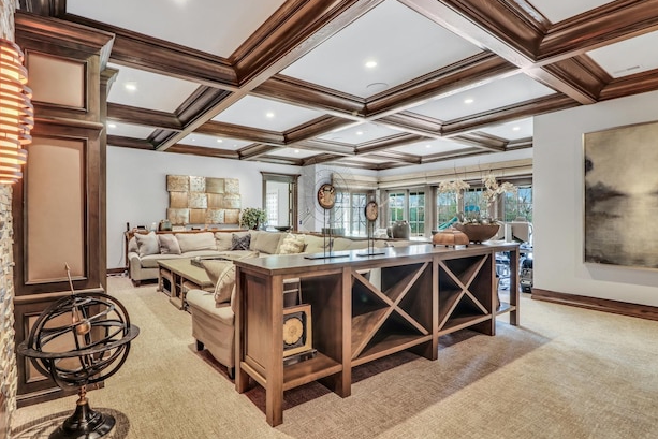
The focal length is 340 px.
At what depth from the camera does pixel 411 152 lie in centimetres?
813

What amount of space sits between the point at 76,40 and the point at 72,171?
0.87 metres

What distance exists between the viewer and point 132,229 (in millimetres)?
6796

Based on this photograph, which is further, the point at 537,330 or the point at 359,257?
the point at 537,330

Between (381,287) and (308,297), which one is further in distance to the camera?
(381,287)

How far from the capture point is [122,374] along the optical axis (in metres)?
2.50

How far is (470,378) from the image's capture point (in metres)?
2.42

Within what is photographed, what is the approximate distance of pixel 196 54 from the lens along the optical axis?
322 centimetres

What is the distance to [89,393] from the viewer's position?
7.37ft

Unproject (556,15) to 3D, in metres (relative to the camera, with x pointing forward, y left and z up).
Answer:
(2.69, -1.82, 1.63)

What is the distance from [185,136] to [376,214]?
460cm

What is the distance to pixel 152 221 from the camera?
7145 millimetres

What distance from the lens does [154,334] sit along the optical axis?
10.9 feet

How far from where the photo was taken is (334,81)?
3.91 metres

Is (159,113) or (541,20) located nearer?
(541,20)

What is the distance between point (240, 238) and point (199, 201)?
4.94 ft

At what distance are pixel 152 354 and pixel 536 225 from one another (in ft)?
16.1

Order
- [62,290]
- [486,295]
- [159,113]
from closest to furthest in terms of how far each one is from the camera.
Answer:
[62,290]
[486,295]
[159,113]

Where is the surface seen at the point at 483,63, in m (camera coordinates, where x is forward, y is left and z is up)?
(3.36, -1.54, 1.56)

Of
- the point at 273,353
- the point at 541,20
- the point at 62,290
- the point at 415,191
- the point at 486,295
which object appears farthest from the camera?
the point at 415,191

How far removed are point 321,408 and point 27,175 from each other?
2.34m

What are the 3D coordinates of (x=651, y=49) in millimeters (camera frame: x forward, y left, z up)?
(3217, -3063, 1616)

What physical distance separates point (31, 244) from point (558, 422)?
3.34 metres
